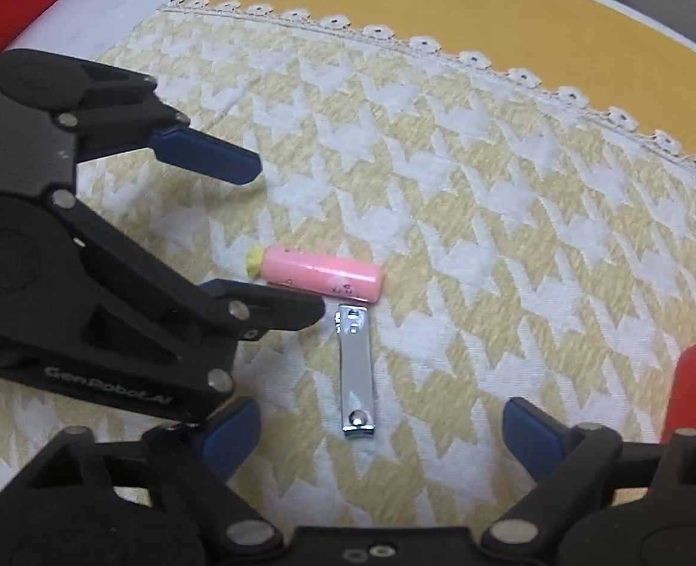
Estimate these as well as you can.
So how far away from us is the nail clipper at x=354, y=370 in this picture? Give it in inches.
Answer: 7.3
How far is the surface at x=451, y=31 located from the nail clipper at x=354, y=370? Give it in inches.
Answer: 9.9
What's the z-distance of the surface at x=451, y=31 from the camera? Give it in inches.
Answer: 11.1
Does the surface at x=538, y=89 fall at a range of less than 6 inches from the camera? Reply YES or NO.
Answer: NO
